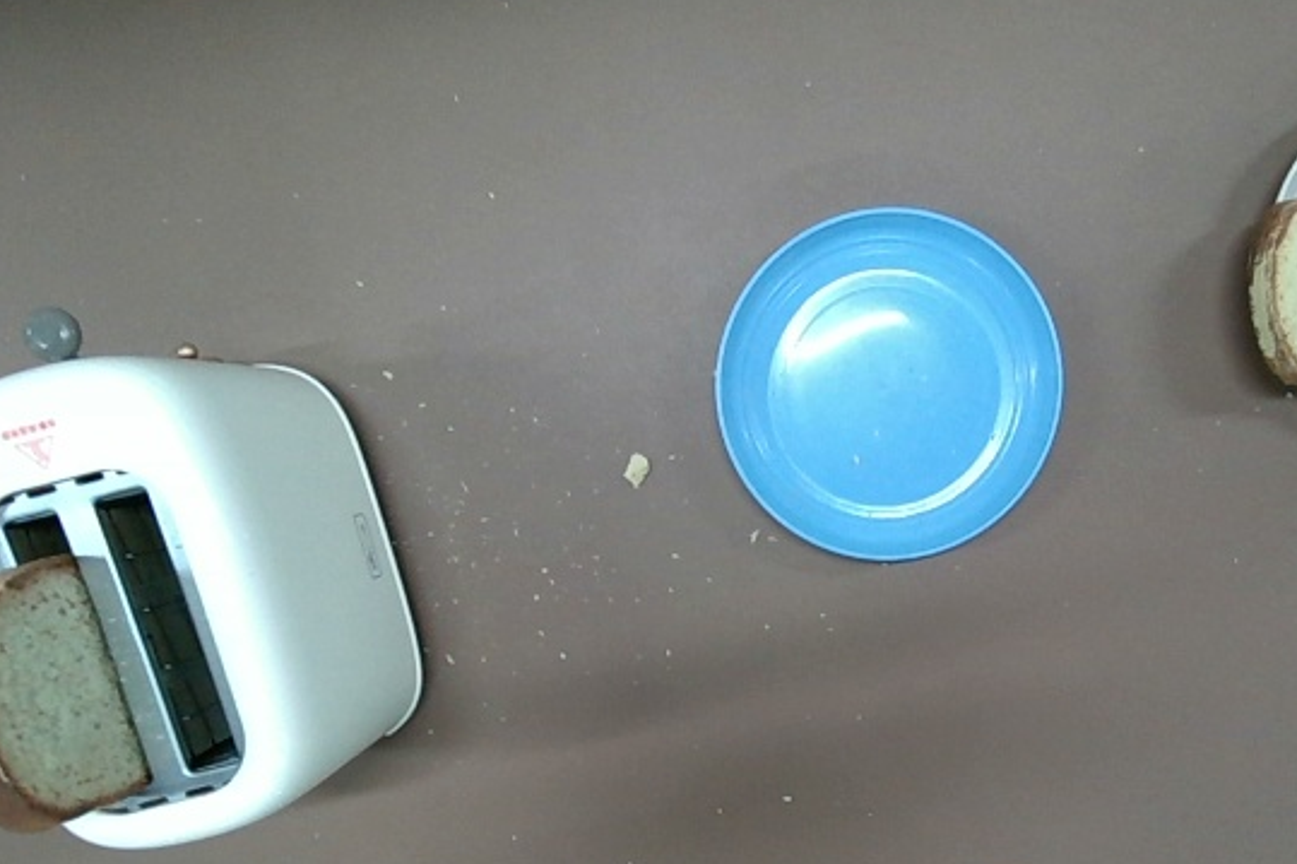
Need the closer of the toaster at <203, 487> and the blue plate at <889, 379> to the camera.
toaster
